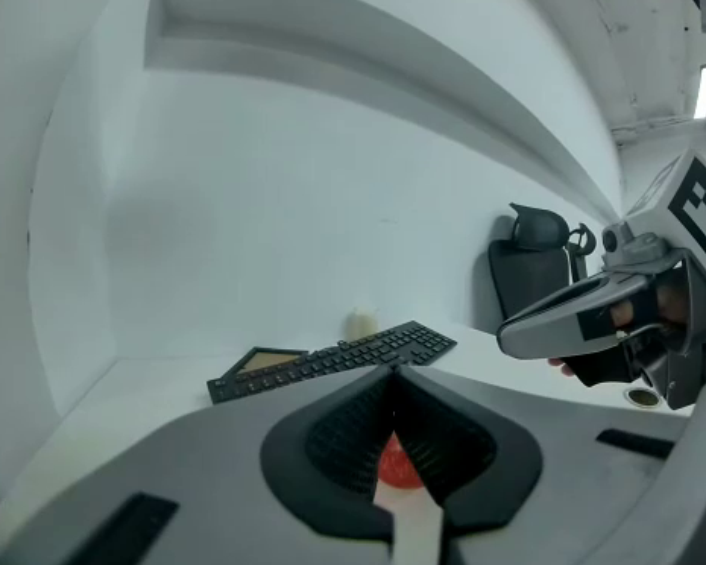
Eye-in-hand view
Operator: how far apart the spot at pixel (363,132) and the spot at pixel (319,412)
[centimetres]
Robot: 59.7cm.
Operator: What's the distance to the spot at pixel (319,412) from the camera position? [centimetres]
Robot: 7.2cm.
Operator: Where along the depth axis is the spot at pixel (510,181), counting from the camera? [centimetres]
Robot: 75.1cm.
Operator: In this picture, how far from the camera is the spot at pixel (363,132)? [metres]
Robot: 0.501m.
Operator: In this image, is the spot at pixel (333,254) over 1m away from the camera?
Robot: No.
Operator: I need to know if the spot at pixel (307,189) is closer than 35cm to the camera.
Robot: No.
